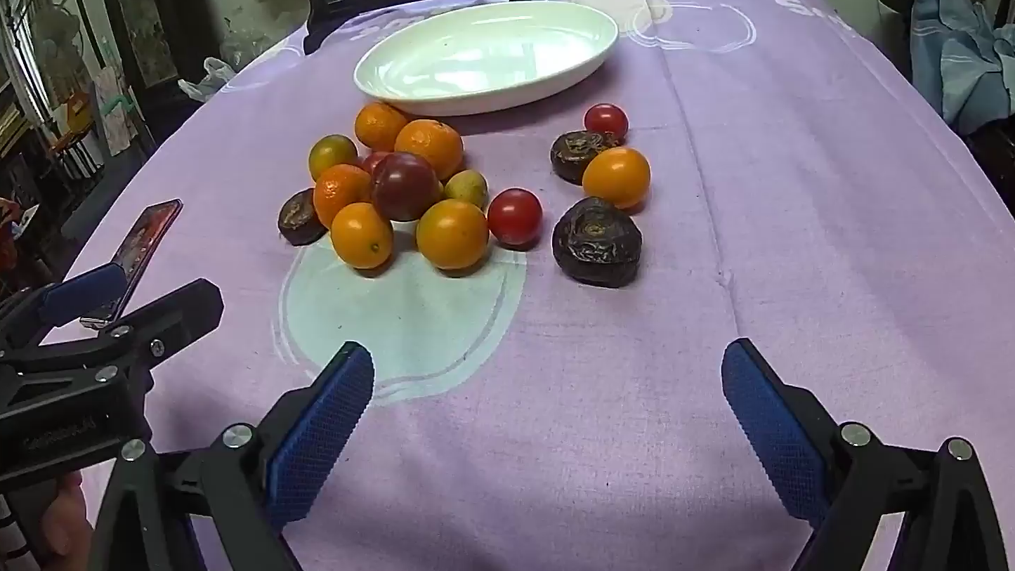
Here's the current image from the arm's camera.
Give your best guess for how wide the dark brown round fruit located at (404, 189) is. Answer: about 3.7 cm
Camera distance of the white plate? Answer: about 41.8 cm
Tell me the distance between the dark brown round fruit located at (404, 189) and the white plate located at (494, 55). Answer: about 25.5 cm
